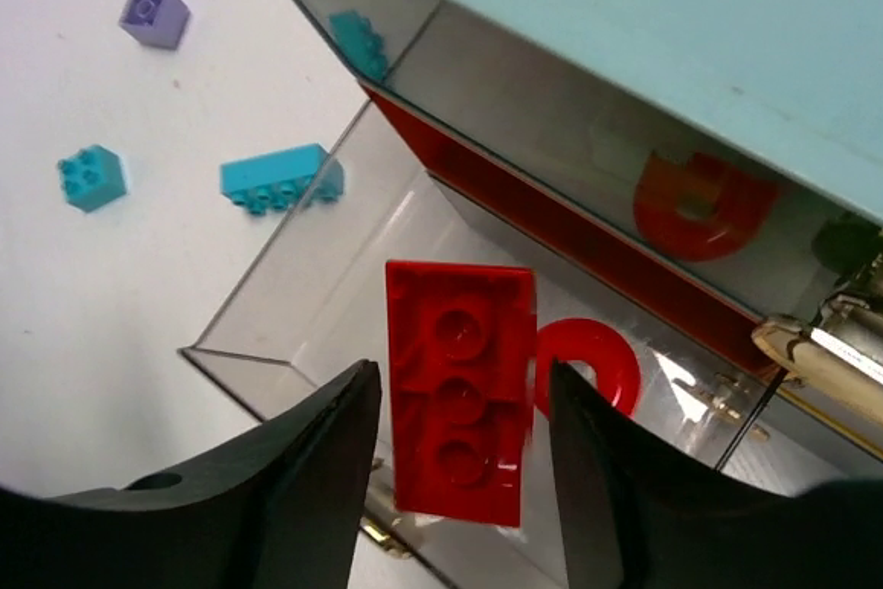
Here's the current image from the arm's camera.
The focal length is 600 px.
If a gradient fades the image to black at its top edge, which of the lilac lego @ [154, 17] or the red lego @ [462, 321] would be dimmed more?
The lilac lego.

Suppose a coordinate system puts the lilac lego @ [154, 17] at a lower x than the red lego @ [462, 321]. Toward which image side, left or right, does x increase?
Right.

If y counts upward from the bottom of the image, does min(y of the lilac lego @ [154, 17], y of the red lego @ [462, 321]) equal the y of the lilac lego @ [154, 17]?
No.

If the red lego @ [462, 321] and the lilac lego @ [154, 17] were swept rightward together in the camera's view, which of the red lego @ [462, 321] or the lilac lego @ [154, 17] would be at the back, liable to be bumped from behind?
The lilac lego.

